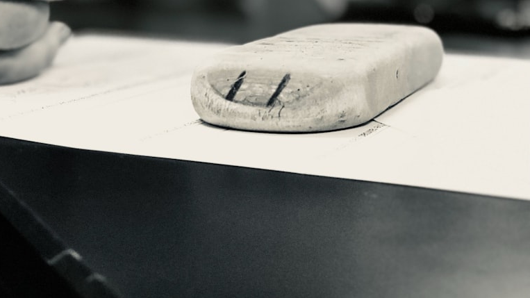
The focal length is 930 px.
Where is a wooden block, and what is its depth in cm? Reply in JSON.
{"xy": [315, 76], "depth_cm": 24.8}
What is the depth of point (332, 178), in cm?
21.8
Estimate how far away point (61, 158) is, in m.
0.238
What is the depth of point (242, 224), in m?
0.217
